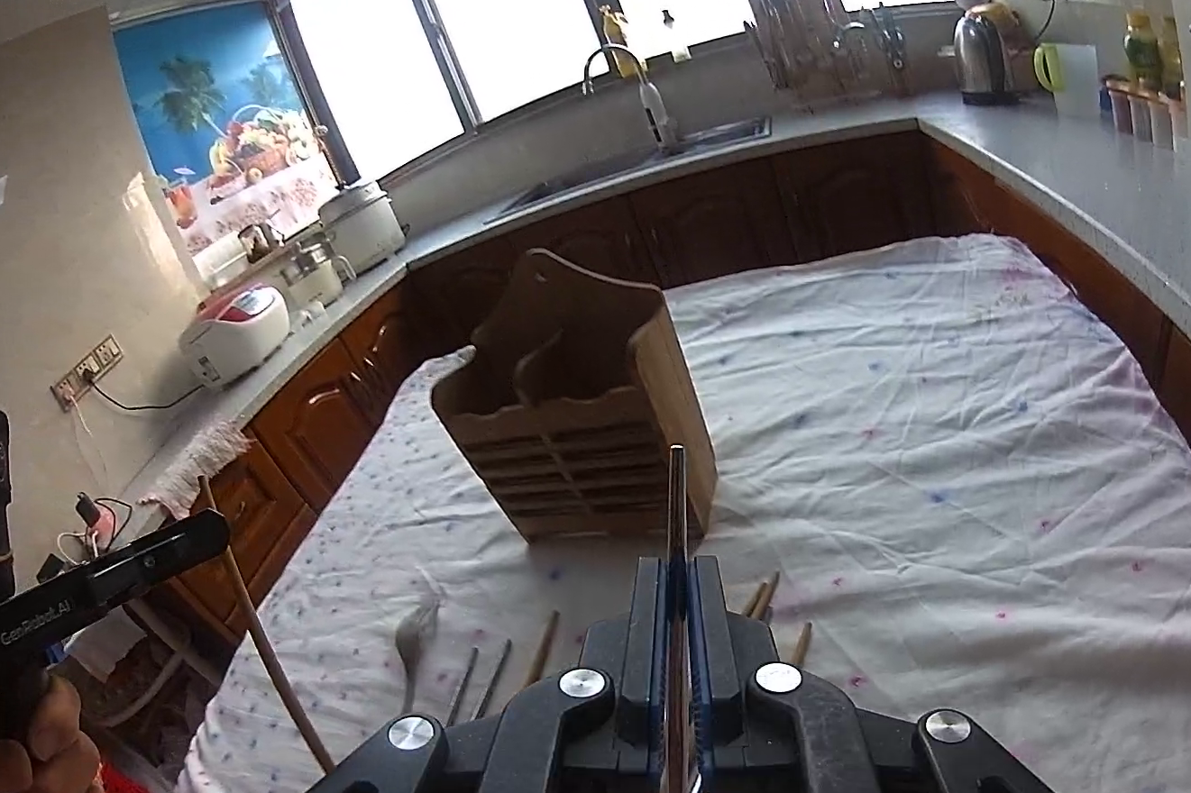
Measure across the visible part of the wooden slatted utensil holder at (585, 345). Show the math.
Physical span ≈ 18.1 cm
Edges: (567, 262), (577, 533)
Span in the image = √((577 - 567)² + (533 - 262)²) = 271 px
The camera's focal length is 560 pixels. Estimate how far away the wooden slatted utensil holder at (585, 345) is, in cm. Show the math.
Depth = focal length · physical span / span in the image = 560 · 18.1 / 271 = 37.4 cm
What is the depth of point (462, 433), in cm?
34.2
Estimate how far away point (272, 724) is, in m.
0.312
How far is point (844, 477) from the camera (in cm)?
35.1
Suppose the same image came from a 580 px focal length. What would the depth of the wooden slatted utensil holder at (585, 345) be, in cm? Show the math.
Depth = focal length · physical span / span in the image = 580 · 18.1 / 271 = 38.7 cm
